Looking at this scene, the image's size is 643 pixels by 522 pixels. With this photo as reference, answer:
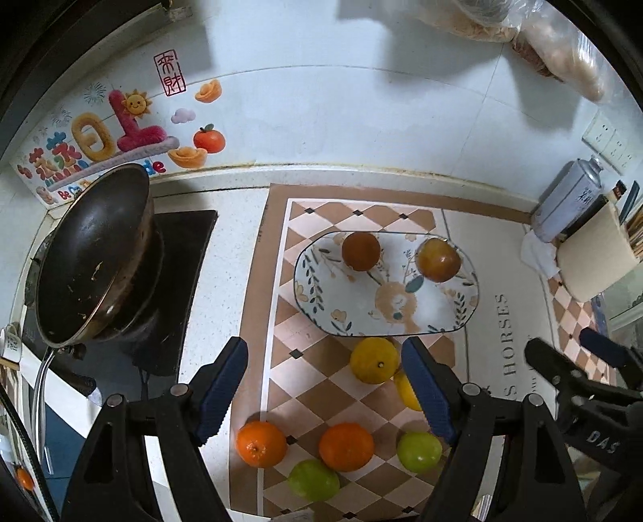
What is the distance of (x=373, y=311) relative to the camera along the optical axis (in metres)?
0.34

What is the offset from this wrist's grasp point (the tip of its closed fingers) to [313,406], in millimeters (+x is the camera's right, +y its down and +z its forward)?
(-12, 141, 159)

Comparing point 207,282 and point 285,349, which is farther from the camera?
point 207,282

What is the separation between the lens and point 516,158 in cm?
32.9

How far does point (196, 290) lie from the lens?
362 mm

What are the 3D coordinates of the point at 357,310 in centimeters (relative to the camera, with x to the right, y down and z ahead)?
(4.8, 5.3, 34.0)

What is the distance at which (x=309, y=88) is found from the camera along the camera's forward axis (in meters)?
0.28

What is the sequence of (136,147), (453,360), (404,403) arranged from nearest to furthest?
(404,403), (453,360), (136,147)

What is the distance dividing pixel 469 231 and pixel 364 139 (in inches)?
10.23

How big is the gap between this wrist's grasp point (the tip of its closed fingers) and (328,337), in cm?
20.8

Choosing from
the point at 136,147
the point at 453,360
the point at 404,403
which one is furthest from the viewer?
the point at 136,147

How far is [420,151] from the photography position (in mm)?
371

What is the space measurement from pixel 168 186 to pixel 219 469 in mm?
540

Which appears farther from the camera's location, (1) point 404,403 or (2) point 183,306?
(2) point 183,306

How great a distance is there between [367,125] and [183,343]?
1.458 ft

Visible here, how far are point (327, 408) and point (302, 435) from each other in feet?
0.17

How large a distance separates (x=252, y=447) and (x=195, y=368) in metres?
0.15

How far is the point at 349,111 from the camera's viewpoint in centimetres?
31.5

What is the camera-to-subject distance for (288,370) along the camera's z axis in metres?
0.31

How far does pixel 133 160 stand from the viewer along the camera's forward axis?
0.37m

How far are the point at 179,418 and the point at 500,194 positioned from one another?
598mm

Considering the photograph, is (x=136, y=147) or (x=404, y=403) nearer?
(x=404, y=403)

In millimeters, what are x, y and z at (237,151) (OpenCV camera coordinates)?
(-155, -220, 390)

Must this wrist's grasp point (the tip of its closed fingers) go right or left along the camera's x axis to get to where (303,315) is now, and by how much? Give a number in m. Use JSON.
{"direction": "left", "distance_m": 0.027}

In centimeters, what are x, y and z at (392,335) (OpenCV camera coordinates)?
(9.1, 8.2, 30.3)

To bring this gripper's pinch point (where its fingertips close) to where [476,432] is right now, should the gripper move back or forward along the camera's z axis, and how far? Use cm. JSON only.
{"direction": "back", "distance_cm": 7.9}

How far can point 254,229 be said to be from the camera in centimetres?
41.3
